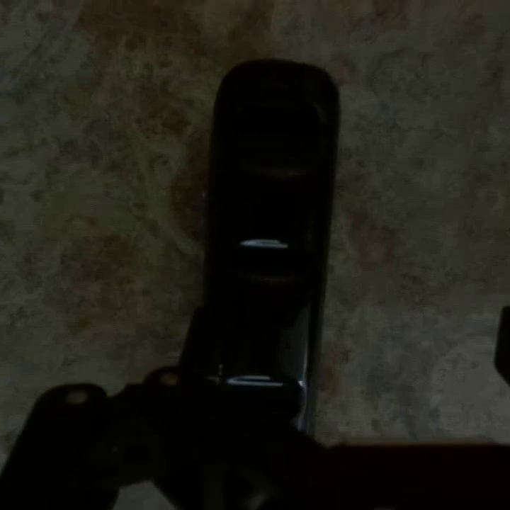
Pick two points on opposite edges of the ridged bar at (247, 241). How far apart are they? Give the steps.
Real span ≈ 4.2 cm
Edge pixels: (204, 237), (327, 249)
Span in the image = √((327 − 204)² + (249 − 237)²) = 124 px
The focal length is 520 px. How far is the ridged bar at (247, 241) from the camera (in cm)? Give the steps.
Depth = focal length × real span / span in the image = 520 × 4.2 / 124 = 17.6 cm
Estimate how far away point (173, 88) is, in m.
0.20
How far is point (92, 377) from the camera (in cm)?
20.8
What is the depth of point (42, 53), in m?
0.19
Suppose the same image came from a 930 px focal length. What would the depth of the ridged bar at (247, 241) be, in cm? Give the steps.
Depth = focal length × real span / span in the image = 930 × 4.2 / 124 = 31.5 cm
